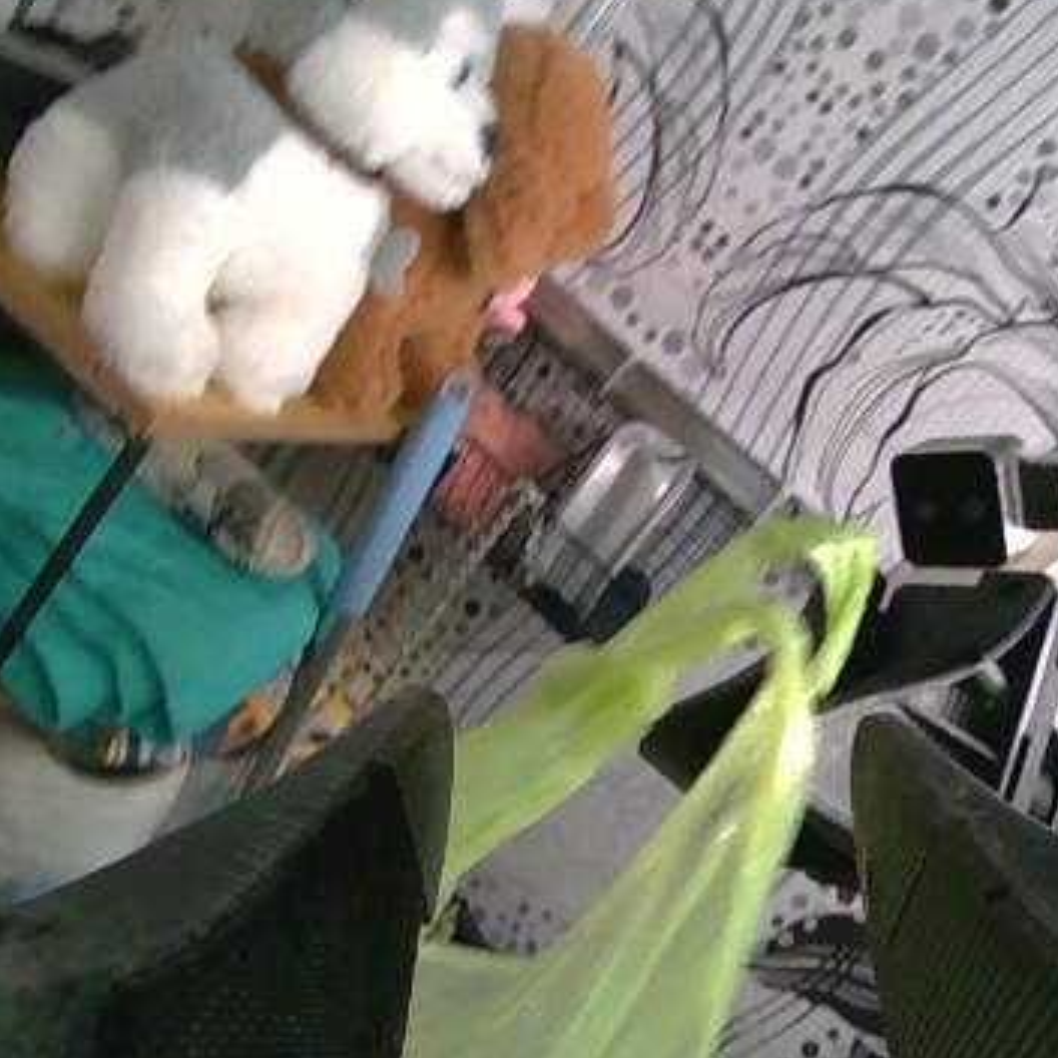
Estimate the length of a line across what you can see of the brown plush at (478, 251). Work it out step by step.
Actual span ≈ 21.5 cm
Edges: (373, 417), (595, 71)
Apparent span = √((595 - 373)² + (417 - 71)²) = 411 px
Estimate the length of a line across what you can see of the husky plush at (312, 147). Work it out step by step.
Actual span ≈ 21.9 cm
Edges: (86, 317), (500, 7)
Apparent span = √((500 - 86)² + (317 - 7)²) = 517 px
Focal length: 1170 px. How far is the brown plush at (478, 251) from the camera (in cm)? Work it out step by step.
Distance from the camera = focal length · actual span / apparent span = 1170 · 21.5 / 411 = 61.2 cm
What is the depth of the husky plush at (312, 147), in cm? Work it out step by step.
Distance from the camera = focal length · actual span / apparent span = 1170 · 21.9 / 517 = 49.6 cm
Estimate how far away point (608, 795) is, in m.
0.949
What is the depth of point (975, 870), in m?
0.094
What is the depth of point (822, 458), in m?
0.870
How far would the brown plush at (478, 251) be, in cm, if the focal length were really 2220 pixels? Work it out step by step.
Distance from the camera = focal length · actual span / apparent span = 2220 · 21.5 / 411 = 116.1 cm
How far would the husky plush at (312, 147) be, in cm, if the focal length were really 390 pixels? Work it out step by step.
Distance from the camera = focal length · actual span / apparent span = 390 · 21.9 / 517 = 16.5 cm
